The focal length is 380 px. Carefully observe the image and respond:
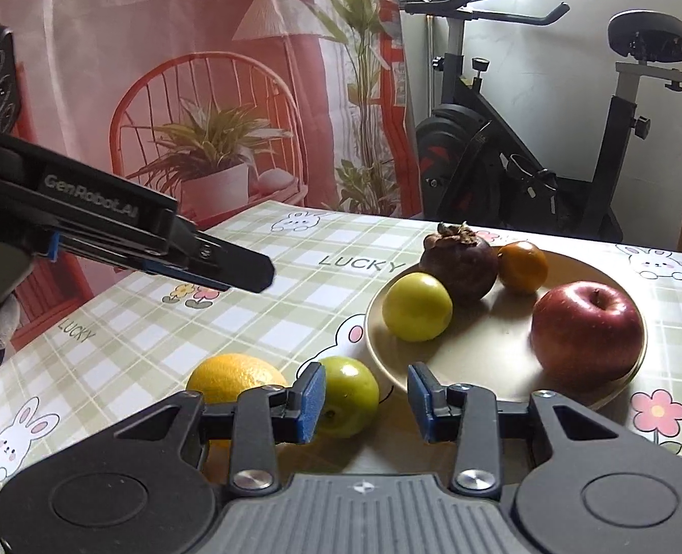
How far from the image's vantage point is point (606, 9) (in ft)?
2.28

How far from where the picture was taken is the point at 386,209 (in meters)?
1.14

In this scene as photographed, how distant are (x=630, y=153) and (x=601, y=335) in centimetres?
112.7

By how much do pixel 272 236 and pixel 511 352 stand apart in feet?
1.18

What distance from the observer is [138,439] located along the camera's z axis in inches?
2.74

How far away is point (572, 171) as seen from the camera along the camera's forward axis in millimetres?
1078

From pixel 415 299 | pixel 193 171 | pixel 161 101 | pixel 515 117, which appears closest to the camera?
pixel 415 299

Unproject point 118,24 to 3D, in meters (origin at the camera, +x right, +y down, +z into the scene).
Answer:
(-0.420, -0.462, 0.494)

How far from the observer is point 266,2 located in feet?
2.15

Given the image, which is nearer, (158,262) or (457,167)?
(158,262)

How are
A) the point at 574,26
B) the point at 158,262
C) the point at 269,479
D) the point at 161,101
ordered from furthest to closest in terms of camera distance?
the point at 574,26 → the point at 161,101 → the point at 158,262 → the point at 269,479

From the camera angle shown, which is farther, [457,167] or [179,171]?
[457,167]

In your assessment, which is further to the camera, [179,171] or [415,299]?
[179,171]

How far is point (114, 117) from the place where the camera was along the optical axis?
0.56 meters

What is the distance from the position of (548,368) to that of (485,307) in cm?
9.6

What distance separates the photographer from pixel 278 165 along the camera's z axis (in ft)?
2.55

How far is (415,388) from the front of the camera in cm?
11.5

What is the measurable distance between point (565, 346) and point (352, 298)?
196mm

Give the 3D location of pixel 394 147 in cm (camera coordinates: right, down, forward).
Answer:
(16.4, -40.5, 112.9)

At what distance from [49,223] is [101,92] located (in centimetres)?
61.9

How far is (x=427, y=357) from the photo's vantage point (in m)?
0.24

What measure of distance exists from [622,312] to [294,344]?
0.23 metres

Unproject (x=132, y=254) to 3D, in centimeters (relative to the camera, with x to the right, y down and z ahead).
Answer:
(-8.5, -0.9, 13.7)
